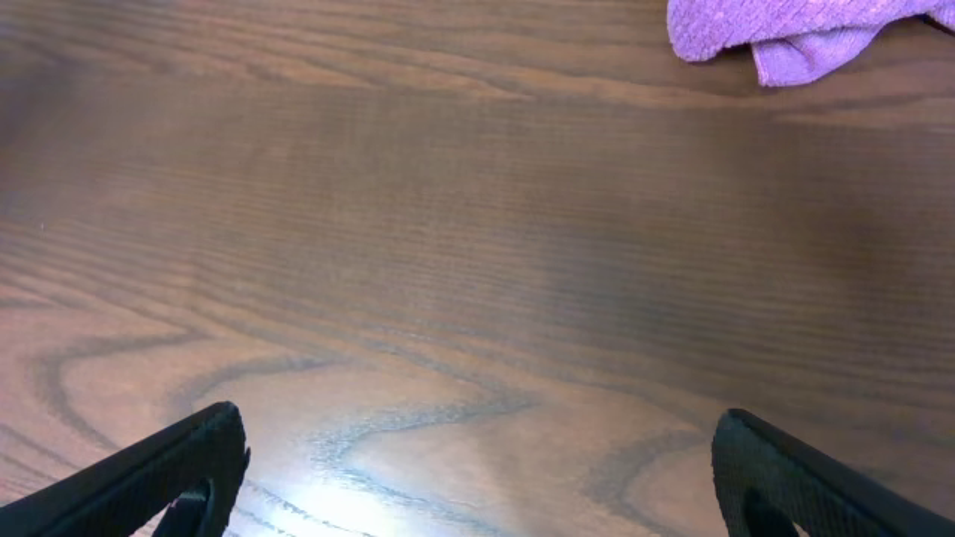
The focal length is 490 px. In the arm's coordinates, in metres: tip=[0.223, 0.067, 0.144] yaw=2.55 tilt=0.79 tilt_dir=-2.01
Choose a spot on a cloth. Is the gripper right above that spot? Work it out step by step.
Cloth: pixel (808, 35)
Where the gripper would land: (521, 443)
Offset right in the picture ≈ 0.164 m
Offset up in the picture ≈ 0.209 m
Picture right, in the arm's axes = (cos(yaw), sin(yaw)) = (cos(2.55), sin(2.55)) = (-0.830, 0.558)
Picture up, in the arm's axes = (-sin(yaw), cos(yaw)) = (-0.558, -0.830)
Move = offset right · picture right + offset up · picture up = 0.164 · (-0.830, 0.558) + 0.209 · (-0.558, -0.830) = (-0.253, -0.082) m
Target = tip + move = (0.223, 0.067) + (-0.253, -0.082) = (-0.030, -0.015) m
Distance to move = √((-0.253)² + (-0.082)²) = 0.266 m
Lined up (within 0.02 m)? 0.266 ≥ 0.02, so no
